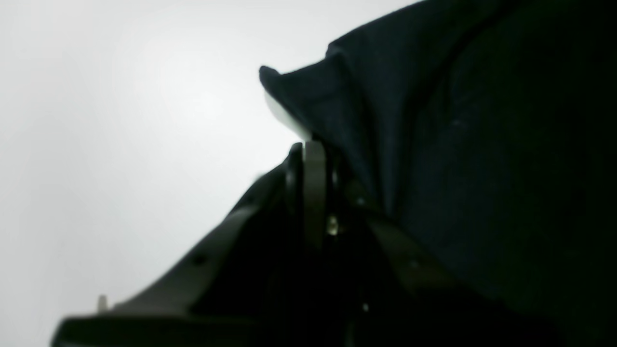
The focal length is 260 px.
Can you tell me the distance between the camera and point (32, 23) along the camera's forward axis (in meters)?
0.138

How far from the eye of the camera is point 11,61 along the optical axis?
0.447 ft

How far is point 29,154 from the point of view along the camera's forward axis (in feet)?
0.441

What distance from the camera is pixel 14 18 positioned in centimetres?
13.7

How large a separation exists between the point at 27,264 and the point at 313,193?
0.158 m

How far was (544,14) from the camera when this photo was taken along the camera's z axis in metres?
0.123

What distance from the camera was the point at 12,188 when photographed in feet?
0.434

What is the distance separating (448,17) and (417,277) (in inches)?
5.07

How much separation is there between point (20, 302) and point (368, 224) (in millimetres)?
185

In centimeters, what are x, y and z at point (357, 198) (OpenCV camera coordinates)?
(1.5, 0.8, 9.0)

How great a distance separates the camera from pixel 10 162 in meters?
0.133

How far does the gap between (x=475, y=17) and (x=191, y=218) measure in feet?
0.568

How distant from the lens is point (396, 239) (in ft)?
0.234

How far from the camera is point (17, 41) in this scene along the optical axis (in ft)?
0.450

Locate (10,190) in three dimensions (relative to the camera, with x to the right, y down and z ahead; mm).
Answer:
(-157, 7, 132)

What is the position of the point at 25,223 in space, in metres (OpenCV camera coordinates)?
(-0.150, 0.025, 0.133)
